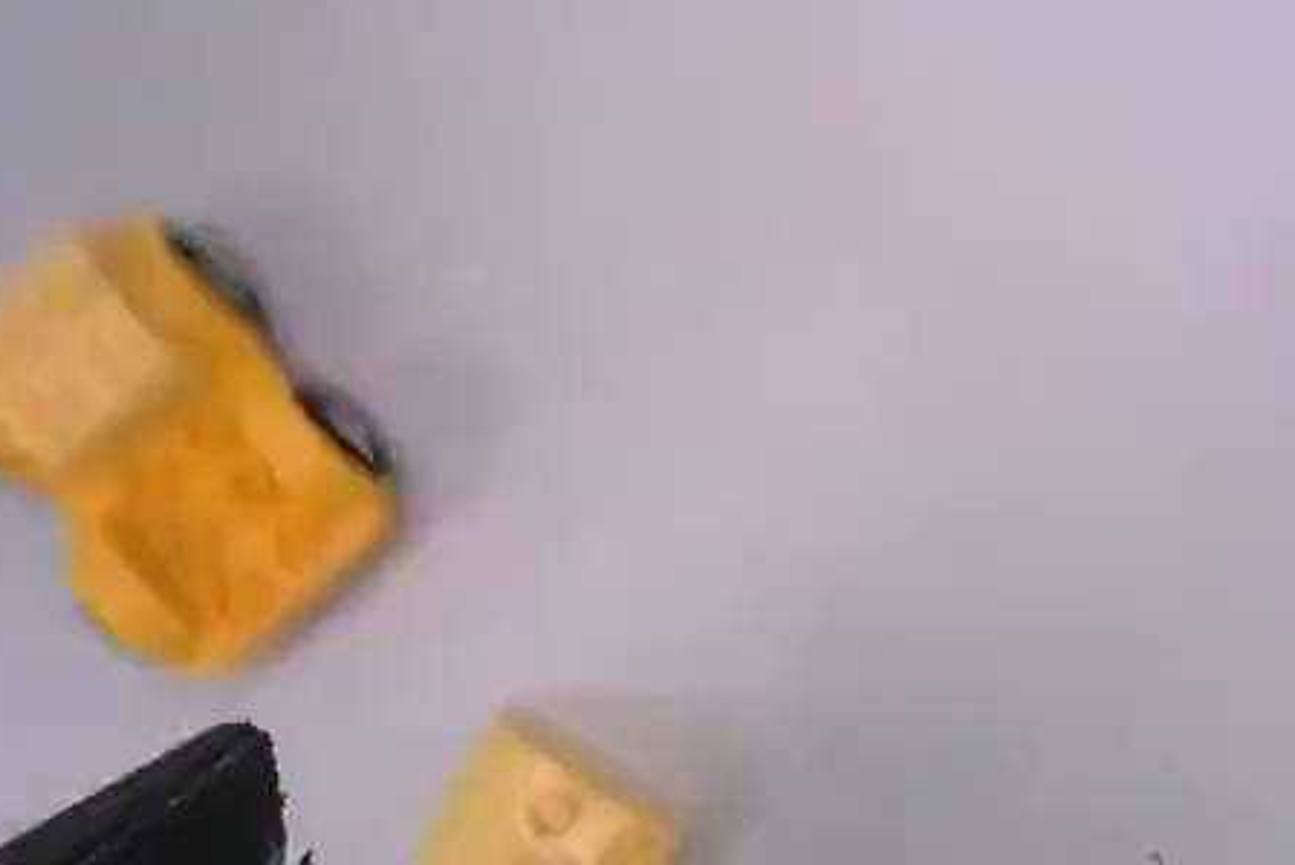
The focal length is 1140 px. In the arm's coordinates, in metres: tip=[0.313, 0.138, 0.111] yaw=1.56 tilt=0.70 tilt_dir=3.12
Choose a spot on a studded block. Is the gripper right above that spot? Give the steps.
Studded block: pixel (547, 843)
Going straight down, the gripper lands at: (821, 709)
Error right in the picture ≈ -0.054 m
Error up in the picture ≈ -0.025 m
Picture right, in the arm's axes = (cos(yaw), sin(yaw)) = (cos(1.56), sin(1.56)) = (0.011, 1.000)
Picture up, in the arm's axes = (-sin(yaw), cos(yaw)) = (-1.000, 0.011)
Move = error right × picture right + error up × picture up = -0.054 × (0.011, 1.000) + (-0.025) × (-1.000, 0.011) = (0.024, -0.054) m
New position = tip + move = (0.313, 0.138) + (0.024, -0.054) = (0.337, 0.084) m
Distance to move = √(0.024² + (-0.054)²) = 0.059 m
Lined up (within 0.02 m)? 0.059 ≥ 0.02, so no
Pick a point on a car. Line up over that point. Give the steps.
Car: pixel (209, 487)
Going straight down, the gripper lands at: (821, 709)
Error right in the picture ≈ -0.125 m
Error up in the picture ≈ 0.045 m
Picture right, in the arm's axes = (cos(yaw), sin(yaw)) = (cos(1.56), sin(1.56)) = (0.011, 1.000)
Picture up, in the arm's axes = (-sin(yaw), cos(yaw)) = (-1.000, 0.011)
Move = error right × picture right + error up × picture up = -0.125 × (0.011, 1.000) + 0.045 × (-1.000, 0.011) = (-0.046, -0.125) m
New position = tip + move = (0.313, 0.138) + (-0.046, -0.125) = (0.267, 0.013) m
Distance to move = √((-0.046)² + (-0.125)²) = 0.133 m
Already lined up (within 0.02 m)? 0.133 ≥ 0.02, so no
